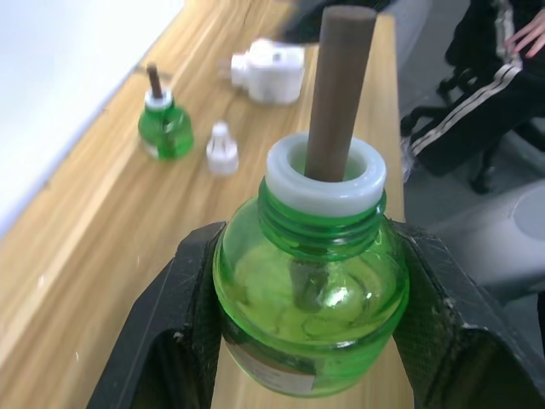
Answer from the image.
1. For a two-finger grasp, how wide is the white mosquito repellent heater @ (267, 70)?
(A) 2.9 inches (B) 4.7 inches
(A)
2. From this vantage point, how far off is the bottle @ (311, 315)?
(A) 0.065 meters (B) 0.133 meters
(A)
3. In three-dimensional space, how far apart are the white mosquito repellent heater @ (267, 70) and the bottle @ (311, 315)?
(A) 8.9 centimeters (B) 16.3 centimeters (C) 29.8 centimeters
(C)
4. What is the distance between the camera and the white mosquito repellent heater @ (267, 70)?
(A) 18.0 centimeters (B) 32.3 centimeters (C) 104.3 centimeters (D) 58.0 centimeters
(B)
